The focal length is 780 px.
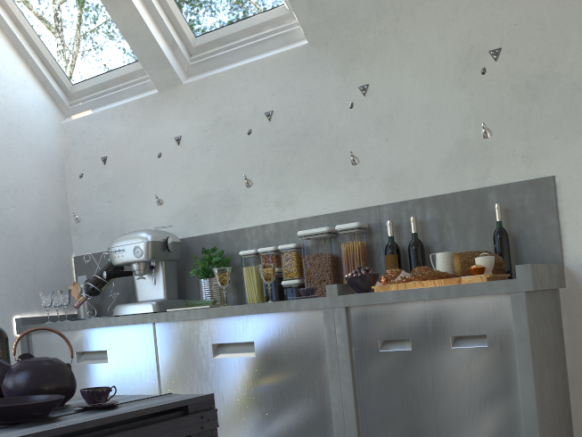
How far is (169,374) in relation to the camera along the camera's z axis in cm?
390

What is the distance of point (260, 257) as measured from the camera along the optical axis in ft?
13.6

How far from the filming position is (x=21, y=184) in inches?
184

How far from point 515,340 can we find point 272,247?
1389 millimetres

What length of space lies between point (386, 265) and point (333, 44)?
1.16 m

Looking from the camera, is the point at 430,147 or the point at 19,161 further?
the point at 19,161

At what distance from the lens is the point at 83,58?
4.89m

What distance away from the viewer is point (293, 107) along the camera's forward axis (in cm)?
427

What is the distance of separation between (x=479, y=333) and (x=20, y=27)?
3.28 metres

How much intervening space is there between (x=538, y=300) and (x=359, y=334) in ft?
2.28

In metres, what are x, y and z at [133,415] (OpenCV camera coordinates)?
(-0.38, 0.47, 1.83)

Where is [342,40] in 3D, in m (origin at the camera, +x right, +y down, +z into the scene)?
(0.25, -0.87, 4.16)

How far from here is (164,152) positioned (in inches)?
183

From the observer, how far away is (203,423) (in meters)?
2.06

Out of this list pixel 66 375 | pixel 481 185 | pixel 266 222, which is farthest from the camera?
pixel 266 222

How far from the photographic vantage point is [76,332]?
13.8 ft

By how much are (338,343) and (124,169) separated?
6.58 feet

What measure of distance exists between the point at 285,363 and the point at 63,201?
2.15 metres

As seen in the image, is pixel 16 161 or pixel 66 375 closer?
pixel 66 375

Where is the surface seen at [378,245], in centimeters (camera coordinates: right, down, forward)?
(42, 14, 399)

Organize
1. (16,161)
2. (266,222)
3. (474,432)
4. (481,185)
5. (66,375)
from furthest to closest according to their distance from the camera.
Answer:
(16,161) > (266,222) > (481,185) > (474,432) > (66,375)

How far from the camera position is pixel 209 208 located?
14.7 ft

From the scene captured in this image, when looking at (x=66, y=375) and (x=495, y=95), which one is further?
(x=495, y=95)
